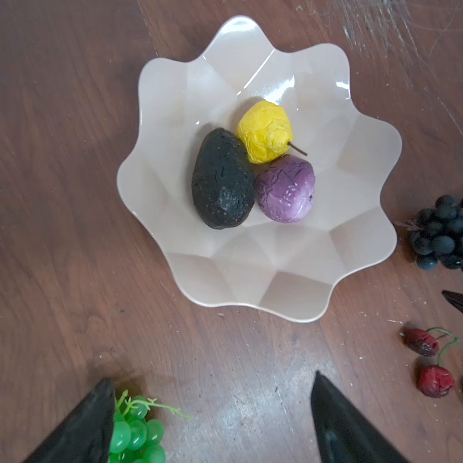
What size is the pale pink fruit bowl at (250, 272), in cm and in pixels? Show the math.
Physical size ≈ 23.0 cm
Edges: (191, 61), (336, 283)
Size in the image = √((336 - 191)² + (283 - 61)²) = 265 px
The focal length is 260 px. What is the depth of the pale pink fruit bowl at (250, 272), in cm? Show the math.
Depth = focal length · physical size / size in the image = 260 · 23.0 / 265 = 22.6 cm
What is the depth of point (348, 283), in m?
0.292
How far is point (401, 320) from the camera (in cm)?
29.6
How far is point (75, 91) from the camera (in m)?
0.273
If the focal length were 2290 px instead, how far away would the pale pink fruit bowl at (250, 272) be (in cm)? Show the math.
Depth = focal length · physical size / size in the image = 2290 · 23.0 / 265 = 198.8 cm
